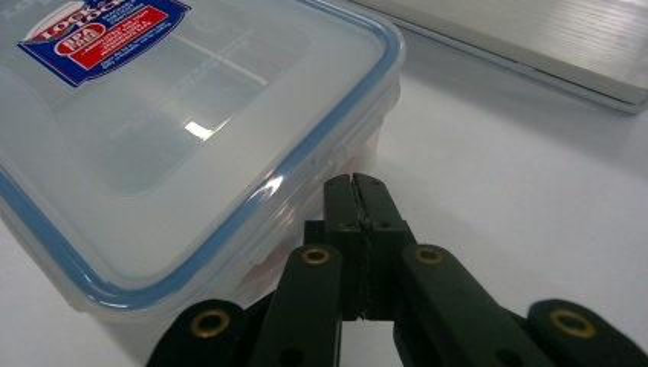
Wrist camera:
Input: what depth is the surface at x=460, y=208 at
Output: around 6.3 inches
Input: Quick check: how far is the flat pale board at x=537, y=37 from the surface at x=373, y=334? (Use "can't see it" if it's out of view.)
Output: around 7.6 inches
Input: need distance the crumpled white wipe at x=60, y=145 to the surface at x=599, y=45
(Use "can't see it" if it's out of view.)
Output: can't see it
Input: Which is closest to the camera between the surface at x=144, y=346 and the surface at x=621, y=150?
Output: the surface at x=144, y=346
